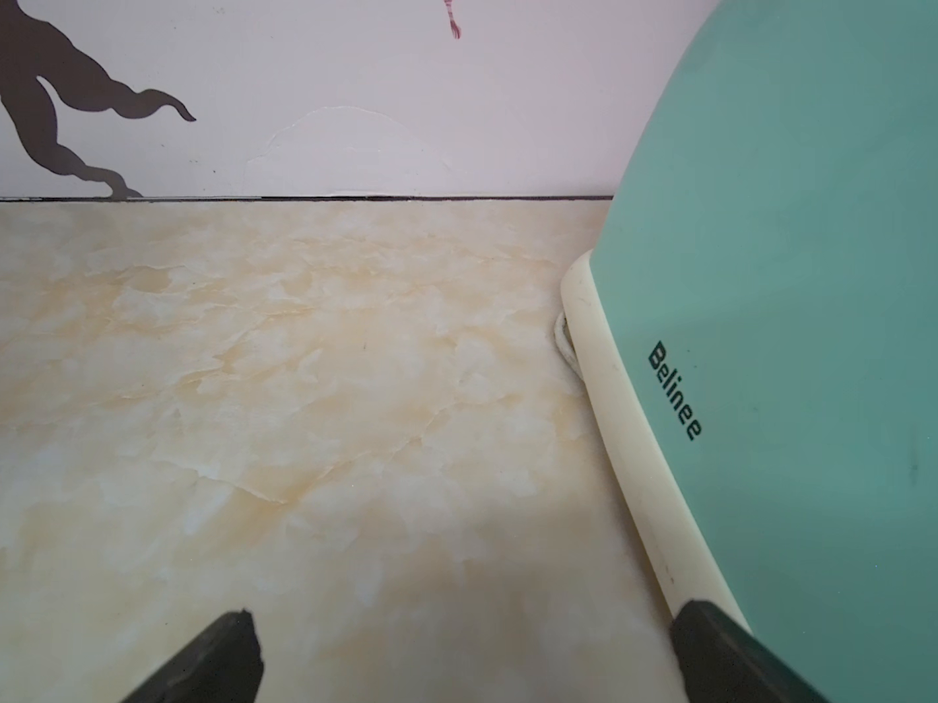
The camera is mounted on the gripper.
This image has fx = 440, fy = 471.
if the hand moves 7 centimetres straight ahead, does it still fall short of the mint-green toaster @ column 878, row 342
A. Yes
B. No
B
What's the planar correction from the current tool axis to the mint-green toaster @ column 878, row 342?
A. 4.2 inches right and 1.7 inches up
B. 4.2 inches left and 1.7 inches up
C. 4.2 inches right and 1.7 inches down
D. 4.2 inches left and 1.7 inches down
A
